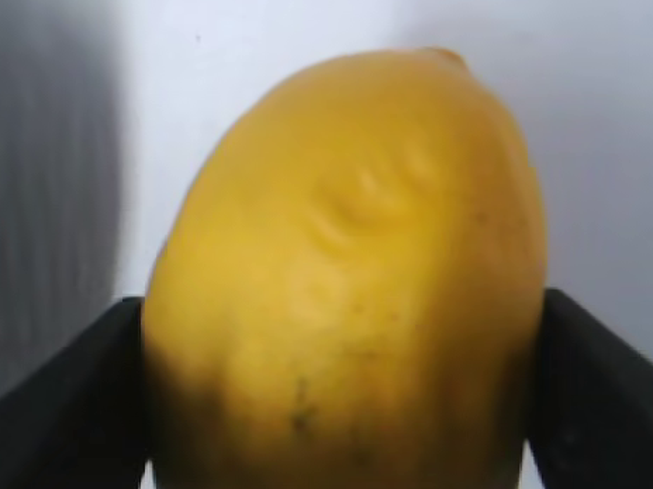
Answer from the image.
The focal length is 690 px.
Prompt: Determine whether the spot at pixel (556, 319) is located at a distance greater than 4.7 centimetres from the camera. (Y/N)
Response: Y

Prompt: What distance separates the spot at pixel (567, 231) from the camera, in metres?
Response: 0.167

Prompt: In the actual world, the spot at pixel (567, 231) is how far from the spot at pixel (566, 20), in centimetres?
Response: 5.0

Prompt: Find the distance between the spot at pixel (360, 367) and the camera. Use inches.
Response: 3.3

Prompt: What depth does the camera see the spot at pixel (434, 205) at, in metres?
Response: 0.086

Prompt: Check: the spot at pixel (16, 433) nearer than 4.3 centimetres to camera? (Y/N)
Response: N

